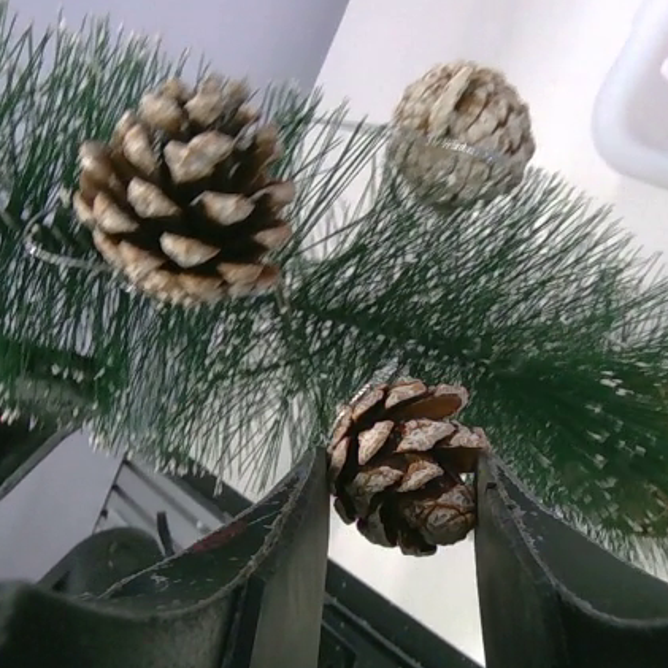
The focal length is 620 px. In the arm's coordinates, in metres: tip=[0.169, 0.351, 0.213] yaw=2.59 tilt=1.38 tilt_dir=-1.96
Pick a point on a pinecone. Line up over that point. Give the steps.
Pinecone: at (402, 457)
Spot straight below the gripper: (406, 467)
Gap right in the image: about 0.006 m
Gap up in the image: about -0.001 m
Image right, in the arm's axes = (cos(yaw), sin(yaw)) = (cos(2.59), sin(2.59)) = (-0.852, 0.524)
Image up, in the arm's axes = (-sin(yaw), cos(yaw)) = (-0.524, -0.852)
Move = gap right * image right + gap up * image up = 0.006 * (-0.852, 0.524) + (-0.001) * (-0.524, -0.852) = (-0.005, 0.004) m
Goal = tip + move = (0.169, 0.351) + (-0.005, 0.004) = (0.164, 0.355) m
Distance to move = sqrt((-0.005)^2 + 0.004^2) = 0.006 m
Lined up to begin with (within 0.02 m)? 0.006 < 0.02, so yes
